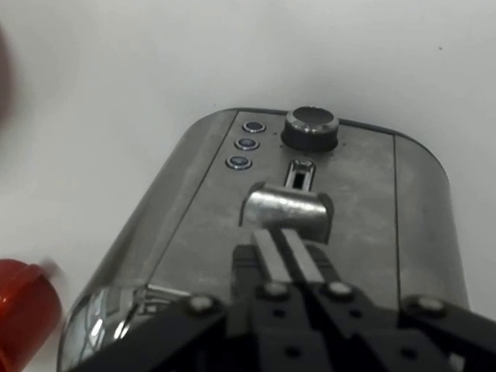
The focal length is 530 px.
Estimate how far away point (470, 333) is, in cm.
11.1
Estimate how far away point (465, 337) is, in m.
0.110
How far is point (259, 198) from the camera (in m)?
0.209
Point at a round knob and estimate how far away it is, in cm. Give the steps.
Pixel: (311, 123)
Endpoints: (284, 127), (337, 131)
Size in the image = √((337 - 284)² + (131 - 127)²) = 53 px
Real size ≈ 2.5 cm
Distance = focal length · real size / size in the image = 530 · 2.5 / 53 = 25.0 cm
